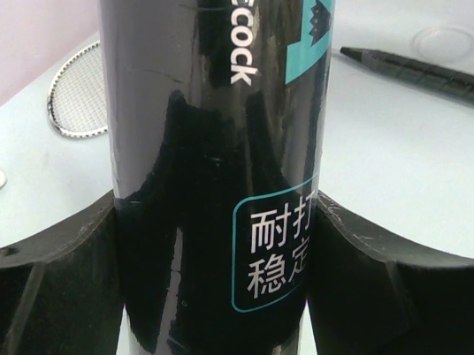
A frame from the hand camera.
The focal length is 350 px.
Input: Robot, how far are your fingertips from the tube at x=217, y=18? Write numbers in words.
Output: nine centimetres
